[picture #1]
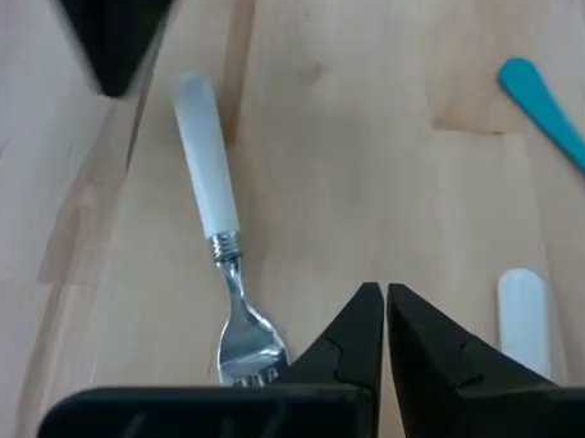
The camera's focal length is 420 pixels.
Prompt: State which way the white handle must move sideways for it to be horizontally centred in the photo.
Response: Right.

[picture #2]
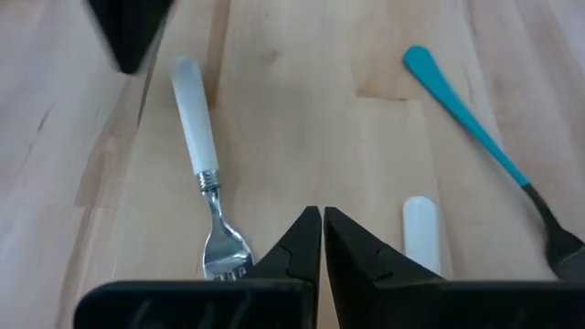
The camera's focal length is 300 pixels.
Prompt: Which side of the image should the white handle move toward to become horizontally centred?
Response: Right.

